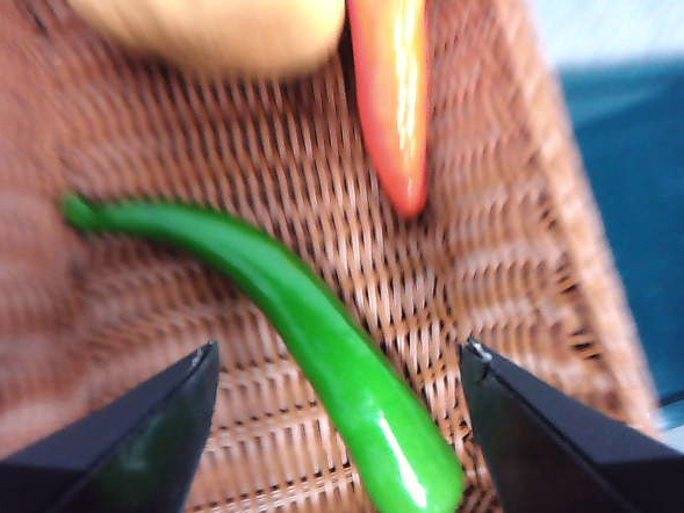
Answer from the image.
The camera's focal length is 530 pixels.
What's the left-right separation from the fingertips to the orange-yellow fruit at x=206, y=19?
0.044 metres left.
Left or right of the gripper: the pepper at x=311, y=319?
Left.
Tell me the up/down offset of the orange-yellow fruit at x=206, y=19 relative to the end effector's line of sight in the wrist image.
0.081 metres up.
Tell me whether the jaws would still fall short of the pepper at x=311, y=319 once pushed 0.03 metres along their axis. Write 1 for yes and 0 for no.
1
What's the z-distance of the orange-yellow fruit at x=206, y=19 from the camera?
0.166 metres.
